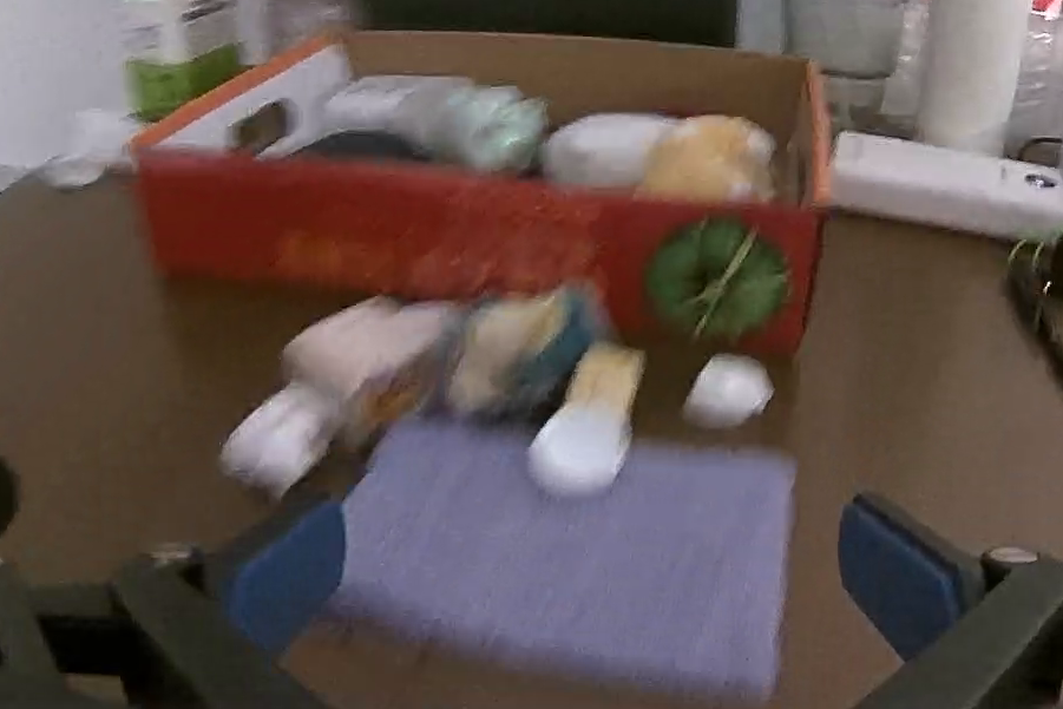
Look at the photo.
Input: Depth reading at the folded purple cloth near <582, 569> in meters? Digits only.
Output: 0.261
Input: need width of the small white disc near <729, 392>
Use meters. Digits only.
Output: 0.029
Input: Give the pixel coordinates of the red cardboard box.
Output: <476, 250>
